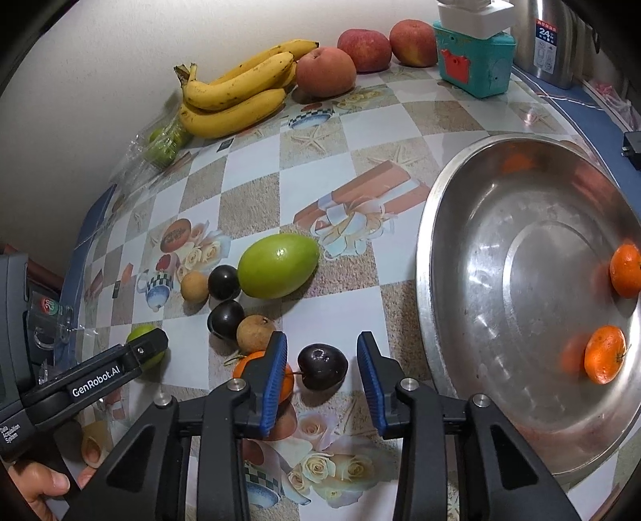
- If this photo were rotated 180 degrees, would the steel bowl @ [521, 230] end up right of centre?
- no
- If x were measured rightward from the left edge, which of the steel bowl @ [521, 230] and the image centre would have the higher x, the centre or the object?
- the object
